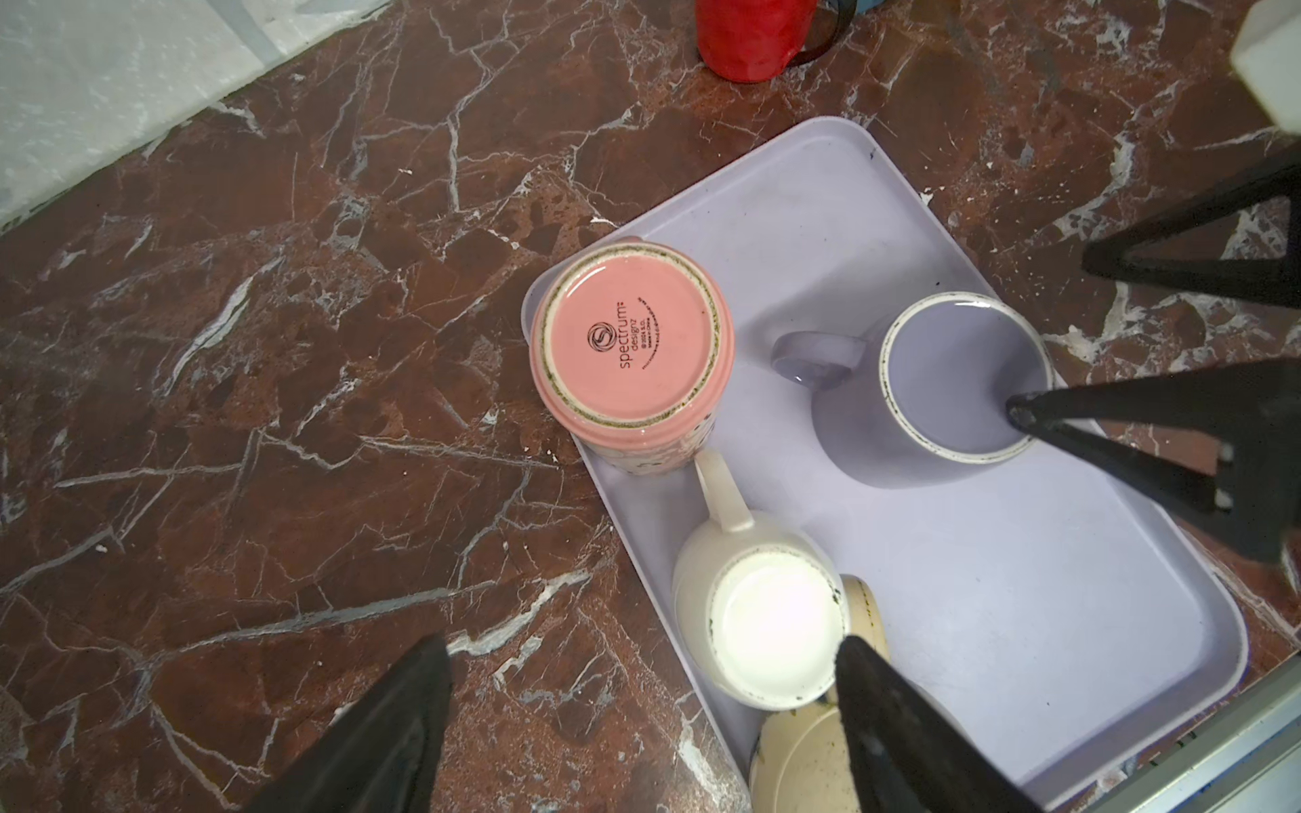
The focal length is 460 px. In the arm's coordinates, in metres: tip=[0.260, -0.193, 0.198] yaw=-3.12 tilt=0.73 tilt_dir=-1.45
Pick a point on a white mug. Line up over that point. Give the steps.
White mug: pixel (761, 608)
Going straight down, the gripper lands at: (669, 584)
Gap right in the picture ≈ 0.037 m
Gap up in the picture ≈ 0.000 m
Picture right, in the arm's axes = (cos(yaw), sin(yaw)) = (cos(-3.12), sin(-3.12)) = (-1.000, -0.022)
Picture up, in the arm's axes = (-sin(yaw), cos(yaw)) = (0.022, -1.000)
Move = gap right * picture right + gap up * picture up = 0.037 * (-1.000, -0.022) + 0.000 * (0.022, -1.000) = (-0.037, -0.001) m
Goal = tip + move = (0.260, -0.193) + (-0.037, -0.001) = (0.223, -0.194) m
Distance to move = sqrt((-0.037)^2 + (-0.001)^2) = 0.037 m
Lined up before the move (within 0.02 m)? 0.037 >= 0.02, so no
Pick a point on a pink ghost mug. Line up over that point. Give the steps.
Pink ghost mug: pixel (634, 343)
Going straight down, the gripper lands at: (669, 584)
Gap right in the picture ≈ -0.010 m
Gap up in the picture ≈ 0.097 m
Picture right, in the arm's axes = (cos(yaw), sin(yaw)) = (cos(-3.12), sin(-3.12)) = (-1.000, -0.022)
Picture up, in the arm's axes = (-sin(yaw), cos(yaw)) = (0.022, -1.000)
Move = gap right * picture right + gap up * picture up = -0.010 * (-1.000, -0.022) + 0.097 * (0.022, -1.000) = (0.012, -0.097) m
Goal = tip + move = (0.260, -0.193) + (0.012, -0.097) = (0.272, -0.290) m
Distance to move = sqrt(0.012^2 + (-0.097)^2) = 0.098 m
Lined up before the move (within 0.02 m)? 0.098 >= 0.02, so no
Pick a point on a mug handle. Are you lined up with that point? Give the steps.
Mug handle: pixel (815, 360)
Going straight down, the gripper lands at: (669, 584)
Gap right in the picture ≈ 0.080 m
Gap up in the picture ≈ 0.109 m
Picture right, in the arm's axes = (cos(yaw), sin(yaw)) = (cos(-3.12), sin(-3.12)) = (-1.000, -0.022)
Picture up, in the arm's axes = (-sin(yaw), cos(yaw)) = (0.022, -1.000)
Move = gap right * picture right + gap up * picture up = 0.080 * (-1.000, -0.022) + 0.109 * (0.022, -1.000) = (-0.078, -0.111) m
Goal = tip + move = (0.260, -0.193) + (-0.078, -0.111) = (0.182, -0.304) m
Distance to move = sqrt((-0.078)^2 + (-0.111)^2) = 0.136 m
Lined up (within 0.02 m)? 0.136 >= 0.02, so no
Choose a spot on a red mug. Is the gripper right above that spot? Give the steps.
Red mug: pixel (752, 35)
Going straight down, the gripper lands at: (669, 584)
Gap right in the picture ≈ 0.063 m
Gap up in the picture ≈ 0.332 m
Picture right, in the arm's axes = (cos(yaw), sin(yaw)) = (cos(-3.12), sin(-3.12)) = (-1.000, -0.022)
Picture up, in the arm's axes = (-sin(yaw), cos(yaw)) = (0.022, -1.000)
Move = gap right * picture right + gap up * picture up = 0.063 * (-1.000, -0.022) + 0.332 * (0.022, -1.000) = (-0.056, -0.333) m
Goal = tip + move = (0.260, -0.193) + (-0.056, -0.333) = (0.204, -0.526) m
Distance to move = sqrt((-0.056)^2 + (-0.333)^2) = 0.338 m
Lined up (within 0.02 m)? 0.338 >= 0.02, so no
